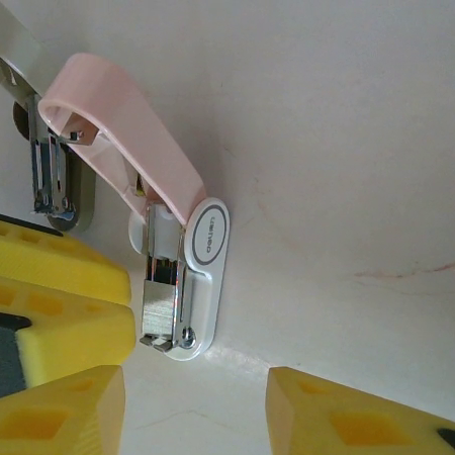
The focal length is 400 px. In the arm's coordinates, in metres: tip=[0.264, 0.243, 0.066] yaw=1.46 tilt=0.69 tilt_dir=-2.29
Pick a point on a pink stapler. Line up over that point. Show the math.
Pink stapler: pixel (94, 105)
Going straight down, the gripper lands at: (282, 327)
Gap right in the image ≈ -0.022 m
Gap up in the image ≈ 0.066 m
Image right, in the arm's axes = (cos(yaw), sin(yaw)) = (cos(1.46), sin(1.46)) = (0.111, 0.994)
Image up, in the arm's axes = (-sin(yaw), cos(yaw)) = (-0.994, 0.111)
Move = gap right · image right + gap up · image up = -0.022 · (0.111, 0.994) + 0.066 · (-0.994, 0.111) = (-0.068, -0.015) m
Goal = tip + move = (0.264, 0.243) + (-0.068, -0.015) = (0.196, 0.228) m
Distance to move = √((-0.068)² + (-0.015)²) = 0.070 m
Lined up before moving (within 0.02 m)? 0.070 ≥ 0.02, so no
